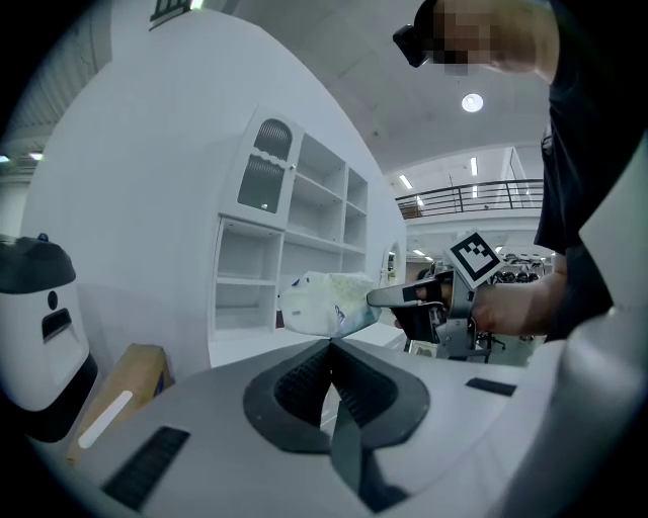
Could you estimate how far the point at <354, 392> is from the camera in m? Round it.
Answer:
approx. 0.08 m
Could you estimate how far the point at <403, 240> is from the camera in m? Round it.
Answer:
approx. 2.40 m
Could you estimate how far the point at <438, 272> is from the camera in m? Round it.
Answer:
approx. 0.18 m
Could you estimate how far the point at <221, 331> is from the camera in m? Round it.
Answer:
approx. 0.57 m
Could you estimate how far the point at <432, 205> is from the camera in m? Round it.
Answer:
approx. 4.20 m
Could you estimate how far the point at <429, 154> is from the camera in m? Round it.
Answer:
approx. 3.77 m
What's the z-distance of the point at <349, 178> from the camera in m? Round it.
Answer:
approx. 1.16 m
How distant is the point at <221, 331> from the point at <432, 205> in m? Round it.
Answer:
approx. 5.75 m
